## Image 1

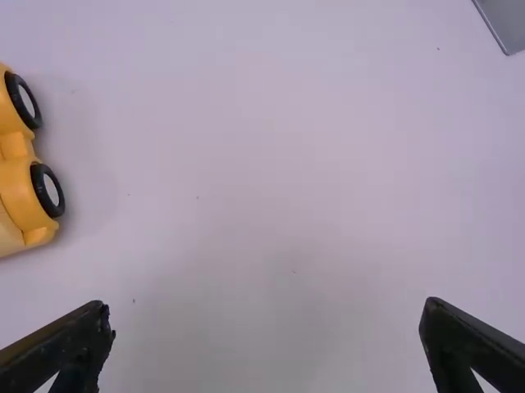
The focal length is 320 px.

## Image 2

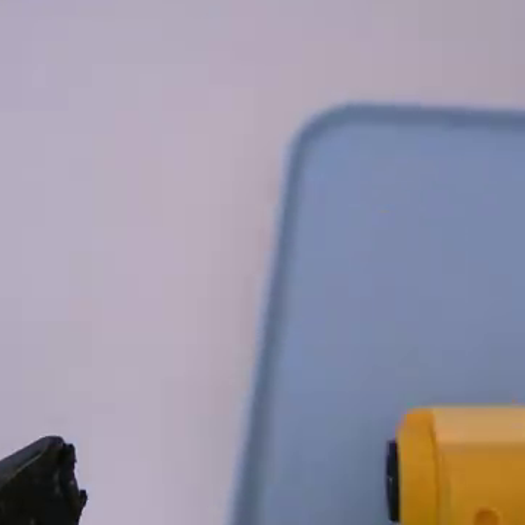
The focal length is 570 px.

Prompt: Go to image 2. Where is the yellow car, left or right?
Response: right

